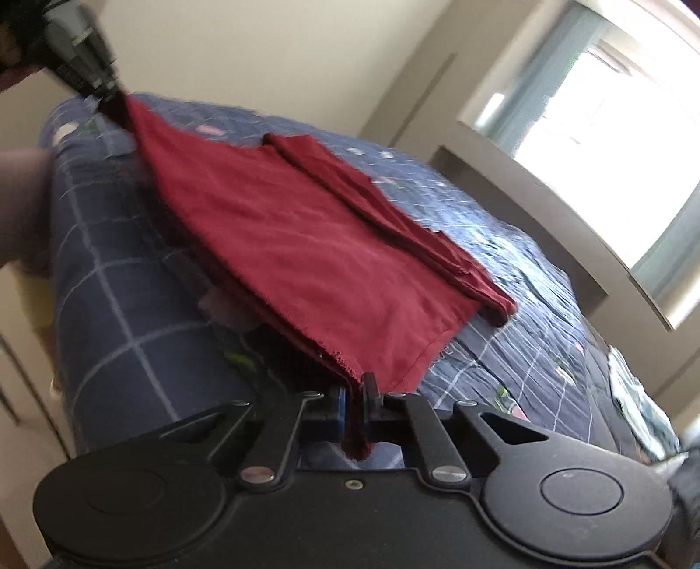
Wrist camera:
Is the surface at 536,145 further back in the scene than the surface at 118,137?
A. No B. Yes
B.
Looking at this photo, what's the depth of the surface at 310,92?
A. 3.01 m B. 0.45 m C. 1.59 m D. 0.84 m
C.
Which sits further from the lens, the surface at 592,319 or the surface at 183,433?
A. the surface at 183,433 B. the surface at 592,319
B.
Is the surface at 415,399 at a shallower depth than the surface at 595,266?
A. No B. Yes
B.
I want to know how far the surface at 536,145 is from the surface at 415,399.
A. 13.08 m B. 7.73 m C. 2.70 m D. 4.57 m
C.
